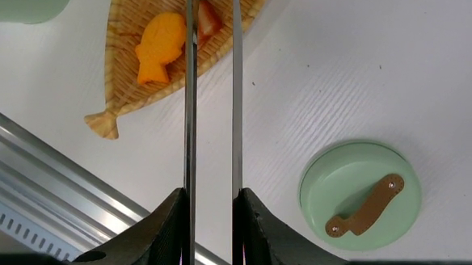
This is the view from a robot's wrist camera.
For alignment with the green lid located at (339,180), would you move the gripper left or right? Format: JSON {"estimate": "right"}
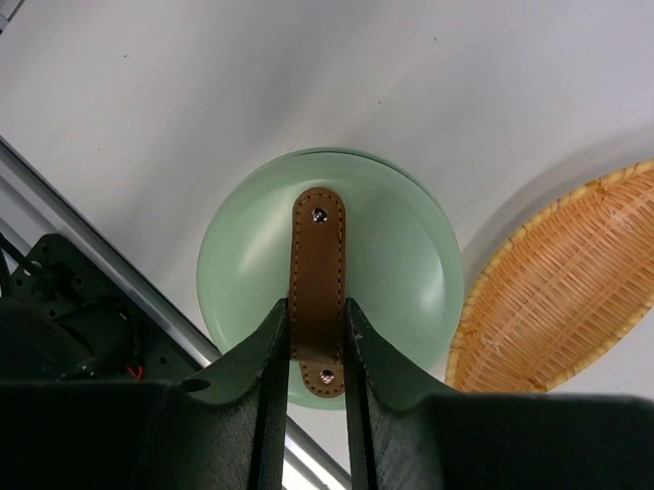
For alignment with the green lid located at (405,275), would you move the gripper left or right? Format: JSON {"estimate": "right"}
